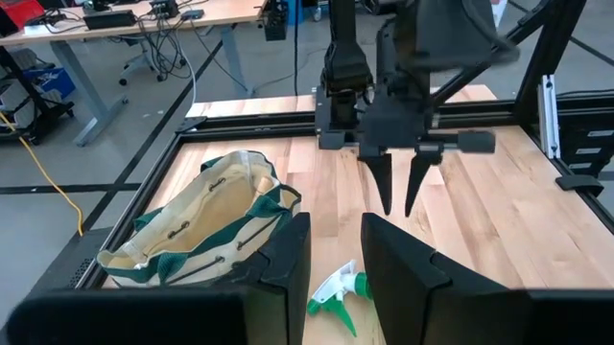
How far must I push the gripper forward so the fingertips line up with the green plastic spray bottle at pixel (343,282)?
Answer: About 0.226 meters
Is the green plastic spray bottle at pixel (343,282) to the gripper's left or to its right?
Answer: Right
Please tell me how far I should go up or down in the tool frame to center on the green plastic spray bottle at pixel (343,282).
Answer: 0.206 meters down
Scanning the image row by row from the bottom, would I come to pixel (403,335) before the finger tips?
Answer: Yes
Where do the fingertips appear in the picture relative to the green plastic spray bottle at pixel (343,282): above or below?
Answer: Above
